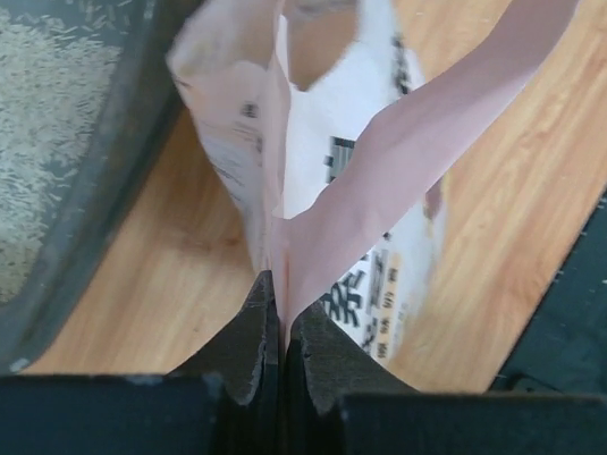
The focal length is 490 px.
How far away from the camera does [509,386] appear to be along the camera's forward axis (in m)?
0.432

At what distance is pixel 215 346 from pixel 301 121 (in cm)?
9.0

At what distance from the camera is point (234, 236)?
38.1 centimetres

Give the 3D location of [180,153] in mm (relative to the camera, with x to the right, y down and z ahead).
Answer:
(-92, -55, 365)

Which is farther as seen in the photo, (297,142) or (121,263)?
(121,263)

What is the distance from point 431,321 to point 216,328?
0.179 metres

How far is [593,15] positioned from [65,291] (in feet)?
1.436

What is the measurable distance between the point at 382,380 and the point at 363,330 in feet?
0.382

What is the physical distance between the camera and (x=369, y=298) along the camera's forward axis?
203 millimetres

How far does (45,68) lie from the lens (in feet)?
1.104

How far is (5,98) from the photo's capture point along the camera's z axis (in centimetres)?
33.6

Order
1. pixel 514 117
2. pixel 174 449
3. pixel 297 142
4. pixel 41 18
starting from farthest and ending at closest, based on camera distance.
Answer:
pixel 514 117
pixel 41 18
pixel 297 142
pixel 174 449

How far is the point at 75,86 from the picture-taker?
342mm

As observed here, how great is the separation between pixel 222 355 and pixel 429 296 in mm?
345

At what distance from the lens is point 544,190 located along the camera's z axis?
1.340ft

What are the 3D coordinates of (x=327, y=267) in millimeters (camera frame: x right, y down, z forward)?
(6, 10, 123)

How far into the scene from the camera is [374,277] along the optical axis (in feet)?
0.685

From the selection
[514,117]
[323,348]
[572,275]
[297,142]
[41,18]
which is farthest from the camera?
[572,275]

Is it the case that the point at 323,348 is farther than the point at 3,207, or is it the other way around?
the point at 3,207

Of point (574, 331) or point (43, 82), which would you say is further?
point (574, 331)

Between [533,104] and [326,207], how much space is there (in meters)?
0.333

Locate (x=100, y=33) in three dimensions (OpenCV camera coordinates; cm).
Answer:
(-14.3, -13.6, 33.8)

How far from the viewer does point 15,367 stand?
1.007ft
